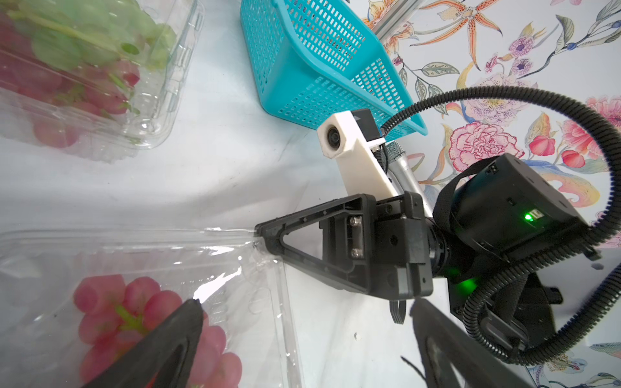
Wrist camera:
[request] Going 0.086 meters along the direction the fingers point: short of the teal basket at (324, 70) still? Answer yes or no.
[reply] Yes
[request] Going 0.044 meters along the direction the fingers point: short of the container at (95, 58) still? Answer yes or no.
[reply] Yes
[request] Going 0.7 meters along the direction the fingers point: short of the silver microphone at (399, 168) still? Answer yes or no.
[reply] No
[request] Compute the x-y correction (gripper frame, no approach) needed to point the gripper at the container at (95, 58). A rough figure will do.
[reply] Aligning the claw with the container at (95, 58) in the gripper frame takes 12 centimeters to the left and 9 centimeters up.
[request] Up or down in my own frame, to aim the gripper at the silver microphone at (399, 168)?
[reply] Shift down.
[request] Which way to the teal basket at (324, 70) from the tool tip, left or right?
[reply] Right!
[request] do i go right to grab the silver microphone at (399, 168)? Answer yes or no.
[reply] Yes
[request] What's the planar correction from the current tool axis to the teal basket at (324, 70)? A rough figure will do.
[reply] It's 2 centimeters to the right and 9 centimeters up in the gripper's frame.
